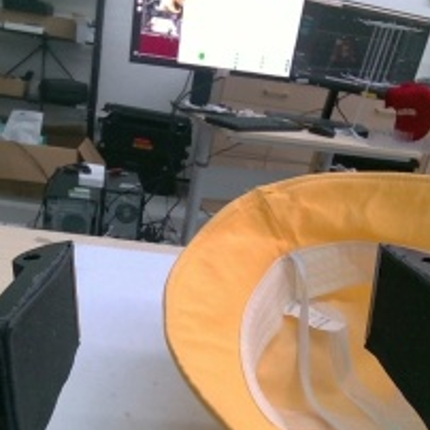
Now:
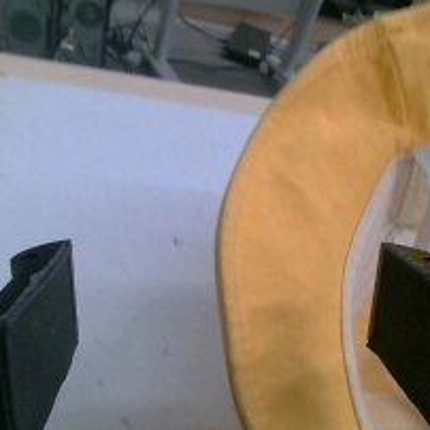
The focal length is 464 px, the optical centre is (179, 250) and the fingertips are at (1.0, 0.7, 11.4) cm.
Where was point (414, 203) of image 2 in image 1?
[298, 285]
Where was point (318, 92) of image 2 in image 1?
[227, 223]
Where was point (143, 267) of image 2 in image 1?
[144, 341]
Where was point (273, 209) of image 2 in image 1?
[199, 274]
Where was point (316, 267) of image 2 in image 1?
[223, 303]
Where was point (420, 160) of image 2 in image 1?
[295, 258]
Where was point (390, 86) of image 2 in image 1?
[269, 219]
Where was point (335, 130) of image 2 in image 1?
[238, 241]
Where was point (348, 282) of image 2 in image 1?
[247, 316]
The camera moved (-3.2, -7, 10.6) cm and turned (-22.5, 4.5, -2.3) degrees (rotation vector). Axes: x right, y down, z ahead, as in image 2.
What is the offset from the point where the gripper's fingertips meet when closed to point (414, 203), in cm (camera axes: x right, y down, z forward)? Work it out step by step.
In image 1: (298, 285)
Lens distortion: small
Corrected for the turn = (298, 285) rotated by (22.5, -4.5, 2.3) degrees = (266, 103)
Disparity in x = 266 - 414 = -148 px
Pixels from centre = 266 - 179 = 87 px
Depth = (focal length · move right - pixels from centre · move ahead) / disparity = (464 · (-3.2) - 87 · 10.6) / (-148) = (-1484.8 - 922.2) / (-148) = -2407 / (-148) = 16.3 cm
Right of the camera = (x - centre x) · depth / focal length = (414 - 179) · 16.3 / 464 = 8.3 cm
Down from the camera = (y - centre y) · depth / focal length = (203 - 250) · 16.3 / 464 = -1.7 cm
From the fingertips = (right, down, depth) - fingertips = (8.3, -1.7, 16.3) - (1.0, 0.7, 11.4) = (7.3, -2.4, 4.9) cm
If I closed now, would that point be between the fingertips? no
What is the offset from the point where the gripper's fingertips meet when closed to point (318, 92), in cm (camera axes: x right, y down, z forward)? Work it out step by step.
In image 1: (227, 223)
Lens distortion: small
Corrected for the turn = (227, 223) rotated by (22.5, -4.5, 2.3) degrees = (198, 28)
Disparity in x = 198 - 318 = -120 px
Pixels from centre = 198 - 179 = 19 px
Depth = (focal length · move right - pixels from centre · move ahead) / disparity = (464 · (-3.2) - 19 · 10.6) / (-120) = (-1484.8 - 201.4) / (-120) = -1686.2 / (-120) = 14.1 cm
Right of the camera = (x - centre x) · depth / focal length = (318 - 179) · 14.1 / 464 = 4.2 cm
Down from the camera = (y - centre y) · depth / focal length = (92 - 250) · 14.1 / 464 = -4.8 cm
From the fingertips = (right, down, depth) - fingertips = (4.2, -4.8, 14.1) - (1.0, 0.7, 11.4) = (3.2, -5.5, 2.7) cm
If I closed now, would that point be between the fingertips? no
